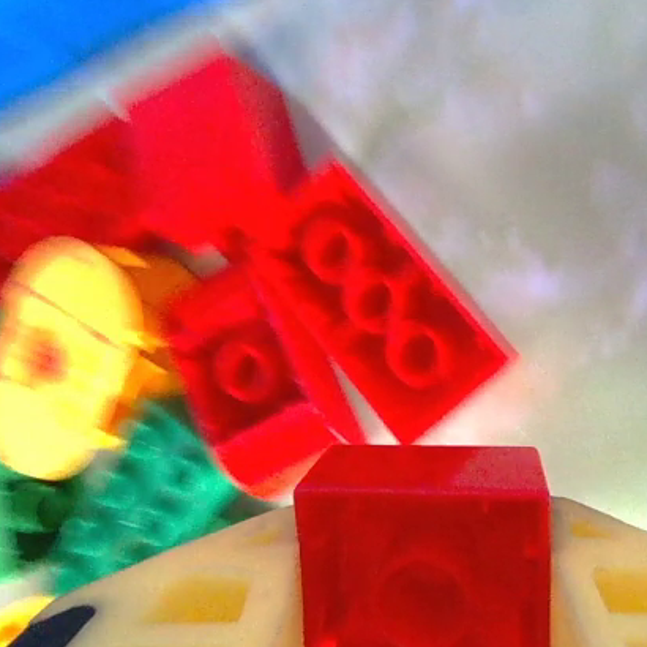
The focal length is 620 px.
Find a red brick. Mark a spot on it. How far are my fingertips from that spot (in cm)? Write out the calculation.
Where the fingertips would meet: pixel (424, 535), depth ≈ 9.3 cm
Red brick: pixel (422, 546), depth ≈ 6.8 cm
Ahead = object depth - fingertip depth = 6.8 - 9.3 = -2.5 cm
Right of the fingertips ≈ -0.1 cm
Down from the fingertips ≈ -0.8 cm
Distance = sqrt(ahead^2 + right^2 + down^2) = sqrt((-2.5)^2 + (-0.1)^2 + (-0.8)^2) = 2.6 cm
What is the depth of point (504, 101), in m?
0.157
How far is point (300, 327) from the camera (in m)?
0.150
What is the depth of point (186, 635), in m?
0.059
